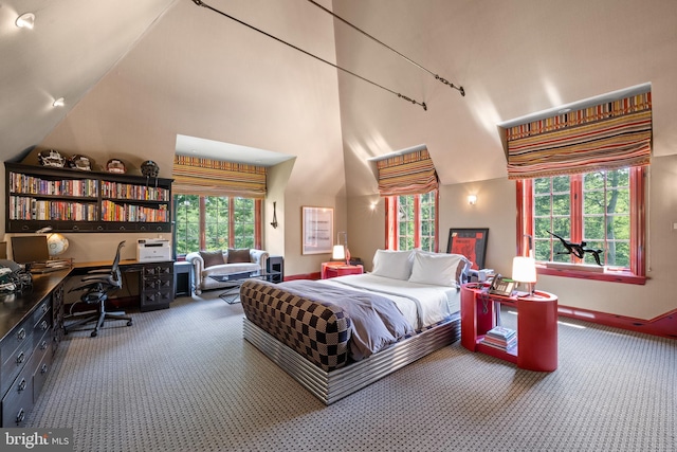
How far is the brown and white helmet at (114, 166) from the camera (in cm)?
449.6
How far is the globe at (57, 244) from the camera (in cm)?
408.2
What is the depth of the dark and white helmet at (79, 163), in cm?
423.0
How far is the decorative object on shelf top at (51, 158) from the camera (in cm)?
402.0
